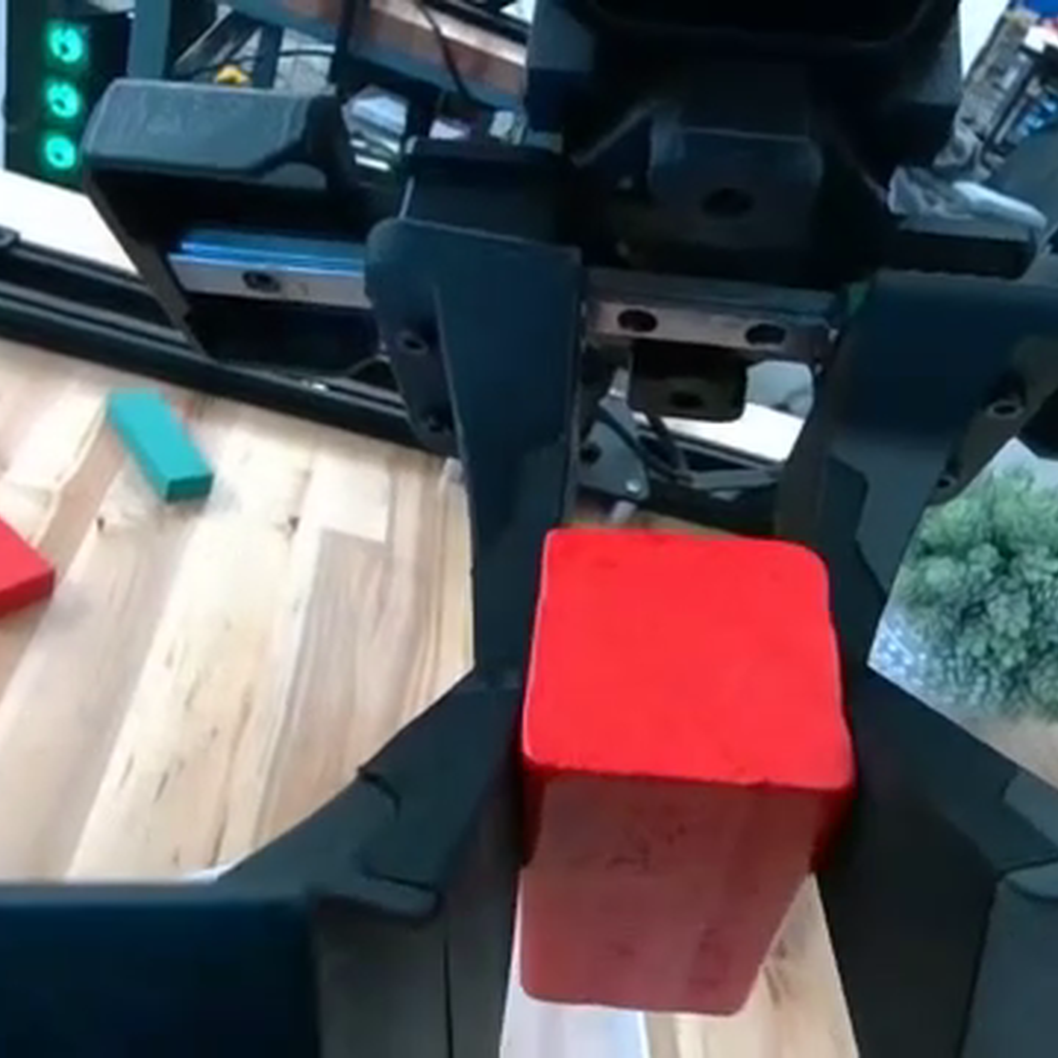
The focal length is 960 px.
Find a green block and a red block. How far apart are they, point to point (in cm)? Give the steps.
Green block: pixel (174, 468), depth ≈ 46.0 cm
Red block: pixel (692, 777), depth ≈ 8.3 cm
Gap across the image ≈ 21.2 cm
Depth gap = 46.0 - 8.3 = 37.7 cm
Straight-line distance = √(gap across the image² + depth gap²) = √(21.2² + 37.7²) = 43.3 cm
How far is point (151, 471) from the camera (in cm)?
46.2
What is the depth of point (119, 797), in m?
0.342
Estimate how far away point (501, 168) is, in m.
0.150
